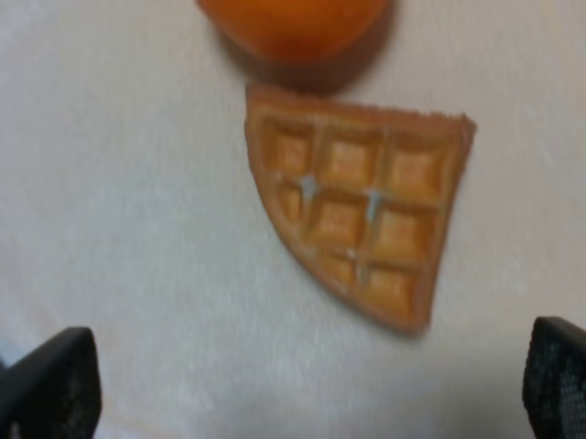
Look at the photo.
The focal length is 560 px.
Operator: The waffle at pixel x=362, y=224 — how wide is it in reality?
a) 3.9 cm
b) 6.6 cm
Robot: b
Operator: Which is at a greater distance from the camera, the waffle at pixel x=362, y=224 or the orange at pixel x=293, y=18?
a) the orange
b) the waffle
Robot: b
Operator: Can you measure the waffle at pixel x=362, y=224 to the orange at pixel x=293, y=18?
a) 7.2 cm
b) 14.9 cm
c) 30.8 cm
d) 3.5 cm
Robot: a
